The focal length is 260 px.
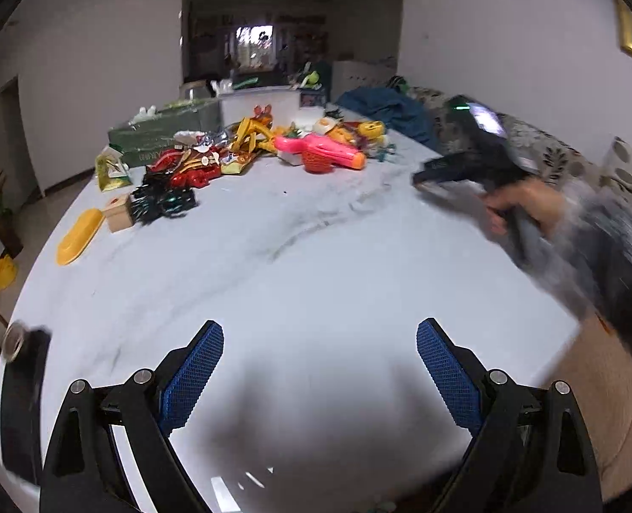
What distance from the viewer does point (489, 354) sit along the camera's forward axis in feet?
0.545

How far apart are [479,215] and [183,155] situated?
1.556 ft

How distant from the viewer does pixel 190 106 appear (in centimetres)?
44.0

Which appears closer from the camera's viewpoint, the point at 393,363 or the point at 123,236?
the point at 393,363

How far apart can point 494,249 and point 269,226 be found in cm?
27.1

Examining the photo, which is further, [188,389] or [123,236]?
[123,236]

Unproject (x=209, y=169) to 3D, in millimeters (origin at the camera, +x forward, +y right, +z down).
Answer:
(364, -164, -134)

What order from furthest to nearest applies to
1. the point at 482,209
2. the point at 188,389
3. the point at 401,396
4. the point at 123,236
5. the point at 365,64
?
1. the point at 365,64
2. the point at 482,209
3. the point at 123,236
4. the point at 401,396
5. the point at 188,389

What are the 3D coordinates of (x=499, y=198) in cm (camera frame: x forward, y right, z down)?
(23.6, 20.6, -6.5)

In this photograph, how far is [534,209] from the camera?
19.8cm

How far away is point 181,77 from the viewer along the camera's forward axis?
85.50 inches

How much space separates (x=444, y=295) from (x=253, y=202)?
0.808ft

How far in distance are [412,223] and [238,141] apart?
11.85 inches

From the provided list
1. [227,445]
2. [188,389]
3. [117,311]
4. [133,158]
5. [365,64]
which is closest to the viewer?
[188,389]

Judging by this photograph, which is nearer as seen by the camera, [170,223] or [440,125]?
[170,223]

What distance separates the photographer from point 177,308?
19.5cm

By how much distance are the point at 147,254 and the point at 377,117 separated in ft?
4.906

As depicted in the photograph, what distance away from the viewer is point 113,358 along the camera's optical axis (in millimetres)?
150

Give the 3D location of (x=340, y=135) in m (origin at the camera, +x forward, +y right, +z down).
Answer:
(0.425, 0.042, -0.213)

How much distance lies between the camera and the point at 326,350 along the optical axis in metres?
0.176

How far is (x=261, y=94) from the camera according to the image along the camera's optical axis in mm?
463

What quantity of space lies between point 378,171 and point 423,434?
15.14 inches

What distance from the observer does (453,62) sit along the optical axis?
4.113 ft
